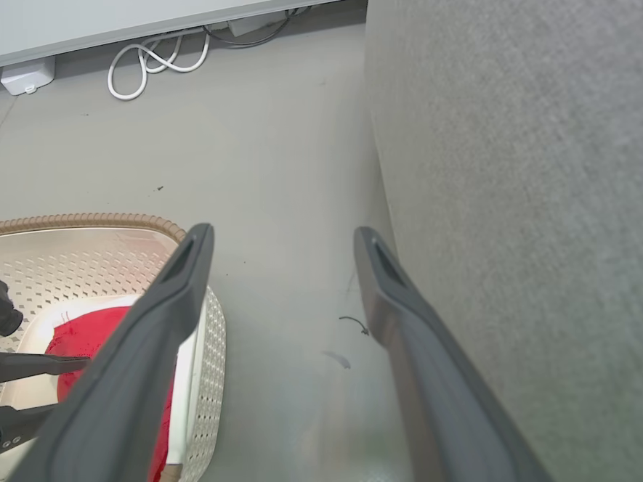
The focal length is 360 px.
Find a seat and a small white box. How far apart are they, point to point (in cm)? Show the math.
Seat: pixel (551, 178), depth ≈ 10.6 cm
Small white box: pixel (28, 76), depth ≈ 67.6 cm
Difference in the image plane ≈ 64.0 cm
Depth difference = 67.6 - 10.6 = 57.0 cm
Straight-line distance = √(difference in the image plane² + depth difference²) = √(64.0² + 57.0²) = 85.7 cm
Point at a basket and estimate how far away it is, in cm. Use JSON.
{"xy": [57, 222], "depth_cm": 30.6}
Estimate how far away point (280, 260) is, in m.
0.433
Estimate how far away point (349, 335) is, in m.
0.377
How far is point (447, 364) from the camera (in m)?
0.063
